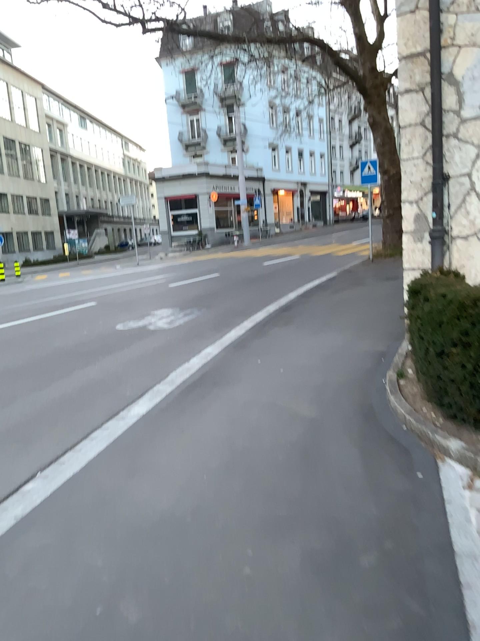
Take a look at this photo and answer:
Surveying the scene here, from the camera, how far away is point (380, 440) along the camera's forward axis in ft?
11.6

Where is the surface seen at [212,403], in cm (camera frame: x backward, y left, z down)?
(-478, 24, 81)

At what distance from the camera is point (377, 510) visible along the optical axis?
2.72 metres

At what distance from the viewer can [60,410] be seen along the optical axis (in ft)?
16.2

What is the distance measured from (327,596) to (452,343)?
1.78 metres

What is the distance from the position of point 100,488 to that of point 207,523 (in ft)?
3.04

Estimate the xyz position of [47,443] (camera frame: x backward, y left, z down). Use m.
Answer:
(-4.38, 1.58, 1.07)

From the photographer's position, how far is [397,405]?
3.91 metres

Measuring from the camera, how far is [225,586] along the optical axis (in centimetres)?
230

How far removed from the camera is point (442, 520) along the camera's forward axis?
2572 millimetres

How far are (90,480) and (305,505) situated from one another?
1.51 m

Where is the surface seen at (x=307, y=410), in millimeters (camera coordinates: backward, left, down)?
(-4285, -555, 785)

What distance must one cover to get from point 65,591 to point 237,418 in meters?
2.11

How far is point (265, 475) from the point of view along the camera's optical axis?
10.7 ft

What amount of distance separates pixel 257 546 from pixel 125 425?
2282mm

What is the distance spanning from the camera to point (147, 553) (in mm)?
2615

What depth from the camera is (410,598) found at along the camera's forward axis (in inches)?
82.1
